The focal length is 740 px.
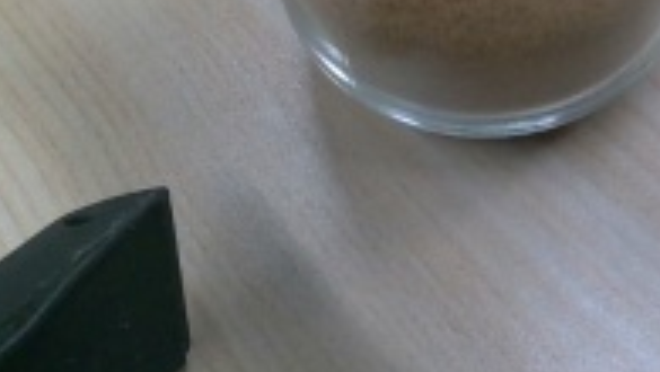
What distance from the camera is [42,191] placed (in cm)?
15.1

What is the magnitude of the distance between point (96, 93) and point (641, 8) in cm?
10.8

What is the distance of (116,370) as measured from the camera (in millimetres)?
85

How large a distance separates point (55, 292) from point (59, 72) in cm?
10.0

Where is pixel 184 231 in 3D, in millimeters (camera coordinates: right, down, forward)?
(-25, 8, 141)

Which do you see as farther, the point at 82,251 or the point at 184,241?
the point at 184,241

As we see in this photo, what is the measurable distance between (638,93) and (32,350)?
0.114 metres

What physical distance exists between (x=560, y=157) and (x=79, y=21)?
0.106 metres

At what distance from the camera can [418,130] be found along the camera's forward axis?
0.469 feet

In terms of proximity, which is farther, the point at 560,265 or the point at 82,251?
the point at 560,265

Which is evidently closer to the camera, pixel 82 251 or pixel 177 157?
pixel 82 251

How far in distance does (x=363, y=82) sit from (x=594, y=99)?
0.042 meters

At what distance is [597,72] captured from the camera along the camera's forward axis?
0.399 feet

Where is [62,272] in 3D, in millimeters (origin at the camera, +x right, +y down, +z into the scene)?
(-25, 8, 77)

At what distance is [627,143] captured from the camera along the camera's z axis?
0.133 m

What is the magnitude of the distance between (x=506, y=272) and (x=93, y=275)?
7.2cm

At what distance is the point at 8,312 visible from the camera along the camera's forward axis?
2.77 inches

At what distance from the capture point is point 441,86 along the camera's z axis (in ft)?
0.407

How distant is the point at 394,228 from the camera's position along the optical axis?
0.441ft

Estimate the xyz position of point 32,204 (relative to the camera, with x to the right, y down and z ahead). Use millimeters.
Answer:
(-54, 3, 150)

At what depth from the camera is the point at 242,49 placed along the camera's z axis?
15.9 centimetres
